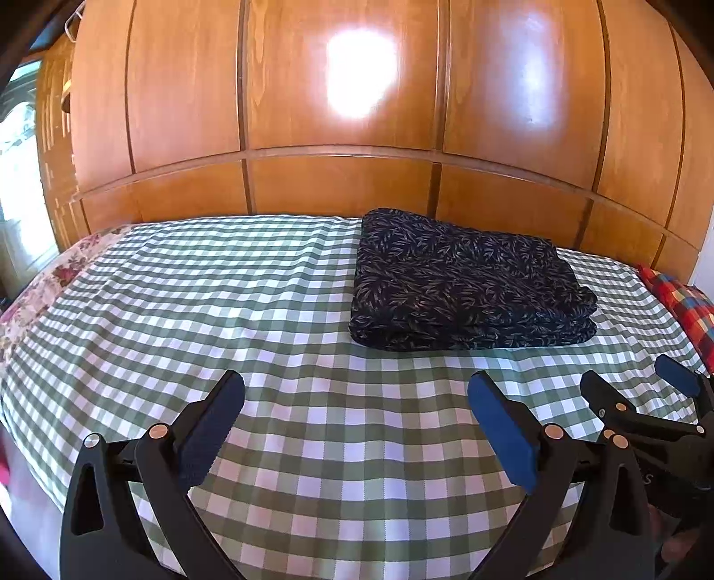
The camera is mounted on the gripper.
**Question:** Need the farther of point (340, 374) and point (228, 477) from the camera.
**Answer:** point (340, 374)

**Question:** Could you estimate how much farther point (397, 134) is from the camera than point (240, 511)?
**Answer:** approximately 32.1 cm

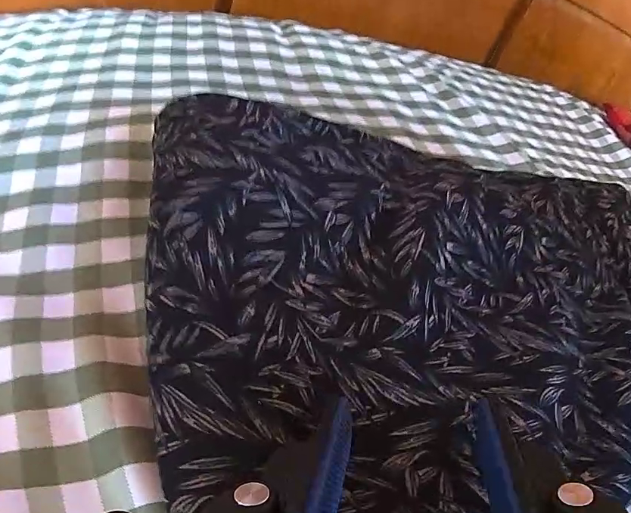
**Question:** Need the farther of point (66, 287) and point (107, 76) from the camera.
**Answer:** point (107, 76)

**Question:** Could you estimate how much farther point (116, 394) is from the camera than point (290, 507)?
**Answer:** approximately 9.1 cm

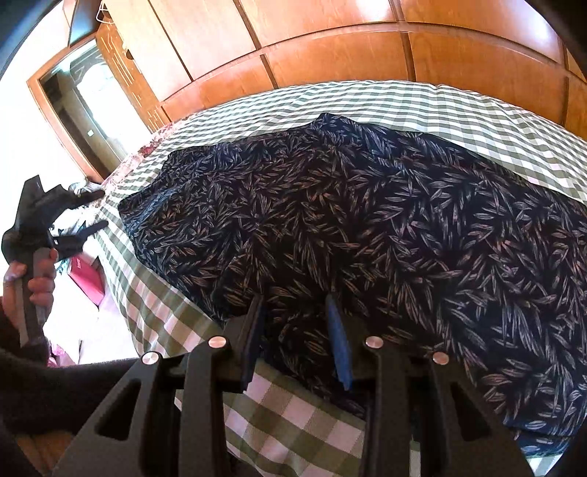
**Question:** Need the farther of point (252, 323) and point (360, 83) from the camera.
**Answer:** point (360, 83)

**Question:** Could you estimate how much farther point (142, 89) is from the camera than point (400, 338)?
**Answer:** approximately 133.3 cm

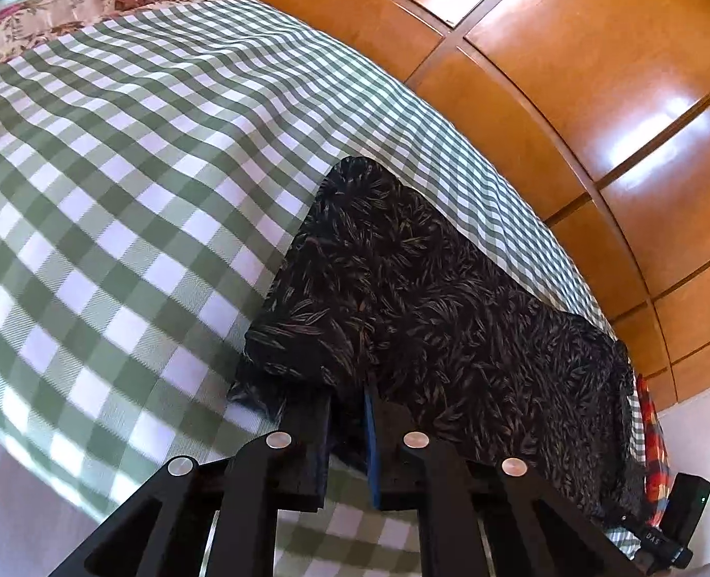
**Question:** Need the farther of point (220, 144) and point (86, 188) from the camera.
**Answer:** point (220, 144)

